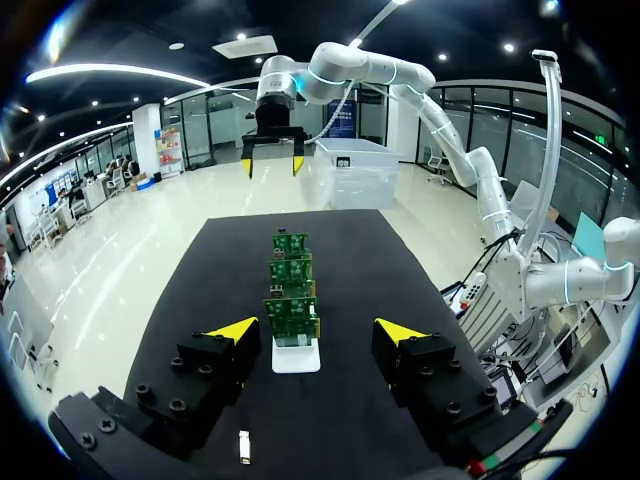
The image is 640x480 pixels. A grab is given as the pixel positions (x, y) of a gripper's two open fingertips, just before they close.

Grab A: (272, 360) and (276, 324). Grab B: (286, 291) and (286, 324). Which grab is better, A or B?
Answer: B

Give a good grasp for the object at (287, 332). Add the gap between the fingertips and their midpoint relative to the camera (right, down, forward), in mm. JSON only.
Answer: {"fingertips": [[261, 310], [322, 307]], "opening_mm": 80, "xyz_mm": [-40, 85, 261]}

